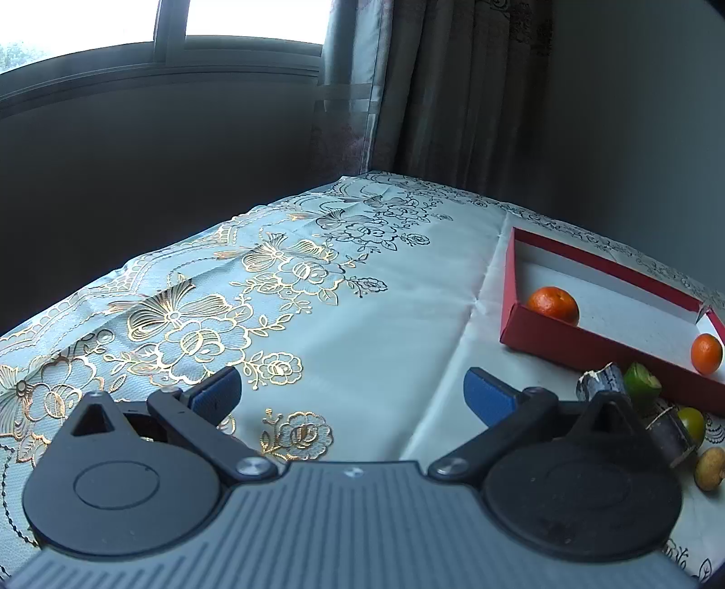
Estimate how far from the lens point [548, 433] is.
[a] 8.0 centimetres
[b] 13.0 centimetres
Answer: a
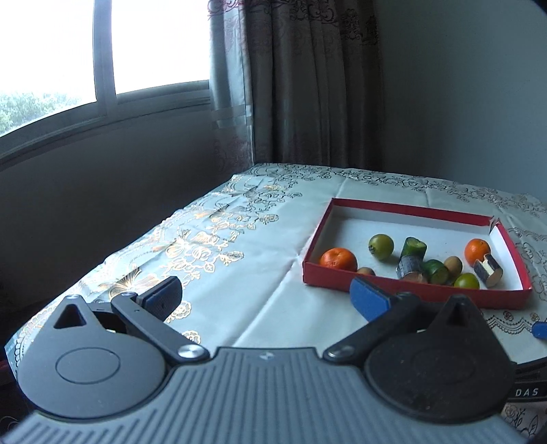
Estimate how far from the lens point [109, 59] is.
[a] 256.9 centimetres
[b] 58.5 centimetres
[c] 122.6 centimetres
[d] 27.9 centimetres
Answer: b
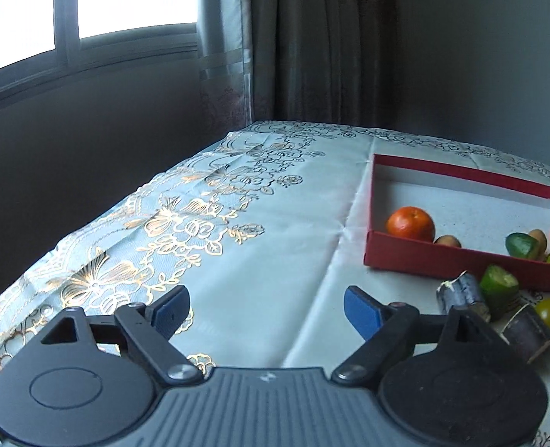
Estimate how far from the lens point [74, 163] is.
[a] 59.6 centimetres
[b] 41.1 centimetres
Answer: a
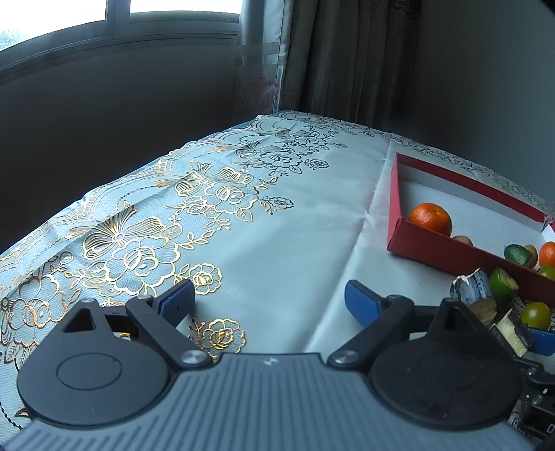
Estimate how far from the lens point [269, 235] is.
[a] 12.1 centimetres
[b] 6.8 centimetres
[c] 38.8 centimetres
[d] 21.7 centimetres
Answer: d
